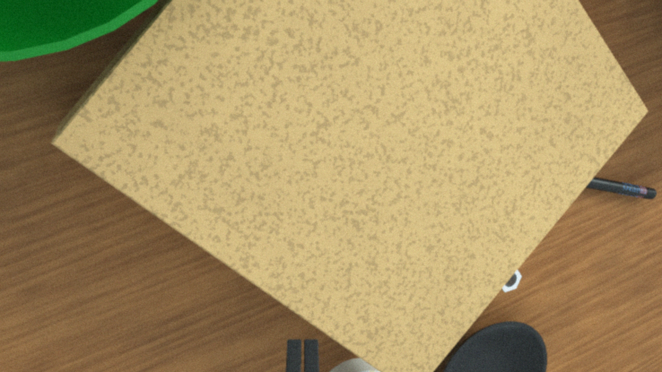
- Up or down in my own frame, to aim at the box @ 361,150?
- Up.
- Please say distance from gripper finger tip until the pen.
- 32.6 centimetres.
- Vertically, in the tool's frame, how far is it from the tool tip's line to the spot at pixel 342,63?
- Up: 6.6 centimetres.
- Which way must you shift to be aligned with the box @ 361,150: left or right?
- Right.
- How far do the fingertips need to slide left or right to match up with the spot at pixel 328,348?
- Right: 1.5 centimetres.
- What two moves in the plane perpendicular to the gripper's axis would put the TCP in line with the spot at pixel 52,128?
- Left: 11.7 centimetres; up: 3.5 centimetres.
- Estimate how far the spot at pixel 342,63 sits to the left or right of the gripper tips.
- Right: 1.7 centimetres.
